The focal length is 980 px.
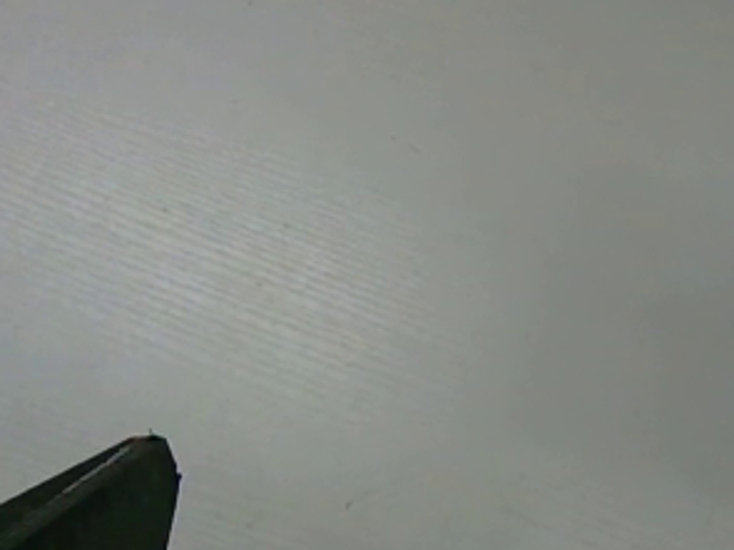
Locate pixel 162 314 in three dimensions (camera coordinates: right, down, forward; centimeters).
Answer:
(-7.6, 1.5, 37.9)

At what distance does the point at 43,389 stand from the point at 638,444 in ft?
0.72

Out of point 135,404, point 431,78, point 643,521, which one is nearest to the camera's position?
point 643,521

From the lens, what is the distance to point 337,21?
0.41 metres

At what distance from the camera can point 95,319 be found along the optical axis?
38.1cm

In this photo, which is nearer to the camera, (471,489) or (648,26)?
(471,489)

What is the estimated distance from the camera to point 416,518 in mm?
349

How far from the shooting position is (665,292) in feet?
1.21

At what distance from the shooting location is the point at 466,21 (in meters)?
0.41

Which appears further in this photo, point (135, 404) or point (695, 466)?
point (135, 404)

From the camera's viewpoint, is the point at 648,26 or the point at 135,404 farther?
the point at 648,26

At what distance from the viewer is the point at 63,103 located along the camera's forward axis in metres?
0.41

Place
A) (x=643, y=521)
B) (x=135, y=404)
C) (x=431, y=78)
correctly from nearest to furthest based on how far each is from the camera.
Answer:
(x=643, y=521) → (x=135, y=404) → (x=431, y=78)

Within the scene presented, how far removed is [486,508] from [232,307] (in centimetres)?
12.2

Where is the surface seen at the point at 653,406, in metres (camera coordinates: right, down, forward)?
(0.106, 0.049, 0.354)

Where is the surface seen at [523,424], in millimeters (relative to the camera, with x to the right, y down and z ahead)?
(58, 55, 356)

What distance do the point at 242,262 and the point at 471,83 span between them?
117mm

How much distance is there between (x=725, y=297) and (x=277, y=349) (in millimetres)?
171

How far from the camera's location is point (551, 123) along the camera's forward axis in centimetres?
39.2

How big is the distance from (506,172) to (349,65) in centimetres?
7.8

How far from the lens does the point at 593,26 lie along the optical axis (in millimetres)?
403

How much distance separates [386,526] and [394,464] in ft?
0.07

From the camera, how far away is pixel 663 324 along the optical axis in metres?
0.36
